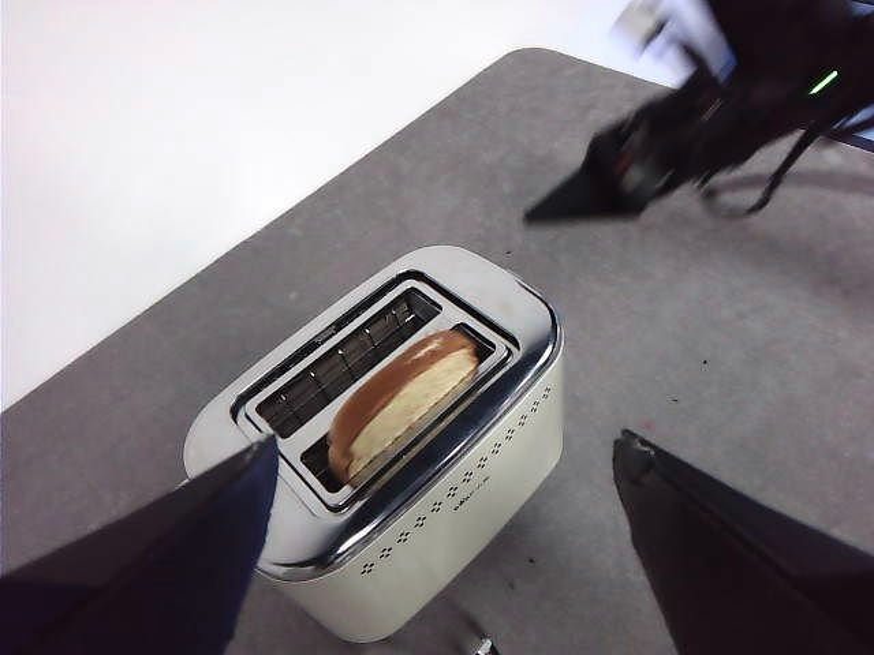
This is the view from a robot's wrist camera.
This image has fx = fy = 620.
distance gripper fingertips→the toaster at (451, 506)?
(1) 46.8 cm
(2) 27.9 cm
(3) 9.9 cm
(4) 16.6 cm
(2)
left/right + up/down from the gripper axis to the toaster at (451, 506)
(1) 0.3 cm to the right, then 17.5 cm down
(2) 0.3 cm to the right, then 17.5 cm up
(1)
